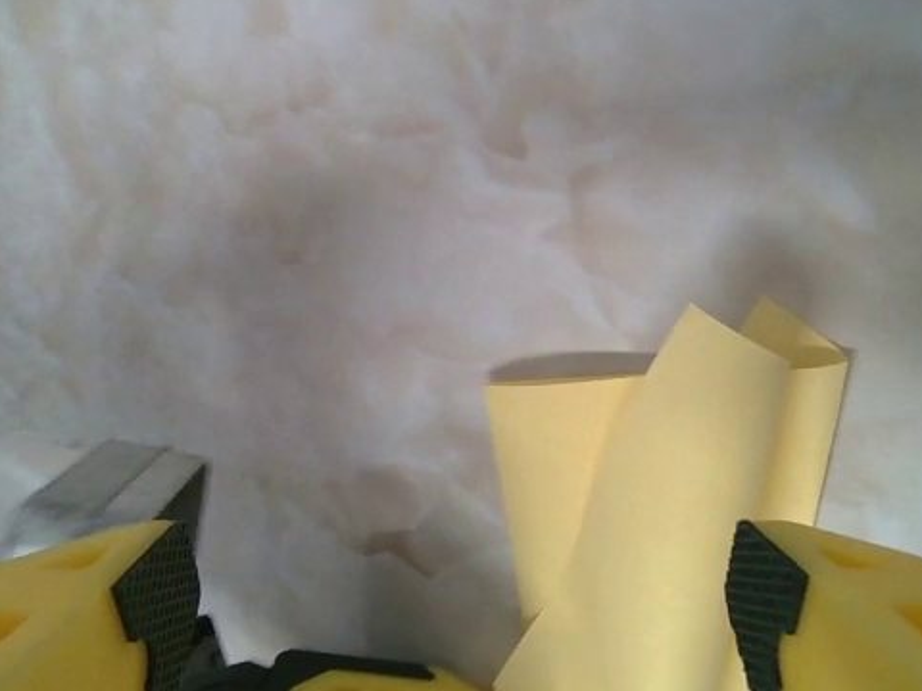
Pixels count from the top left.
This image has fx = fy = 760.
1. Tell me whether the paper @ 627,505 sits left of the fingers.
No.
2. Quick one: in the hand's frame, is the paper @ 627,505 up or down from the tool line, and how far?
For the arm to point straight at the paper @ 627,505, its up/down shift in the gripper's own frame is 3.1 cm down.
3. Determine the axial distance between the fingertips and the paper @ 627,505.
The gripper's remaining advance to be level with the paper @ 627,505 is 4.3 cm.
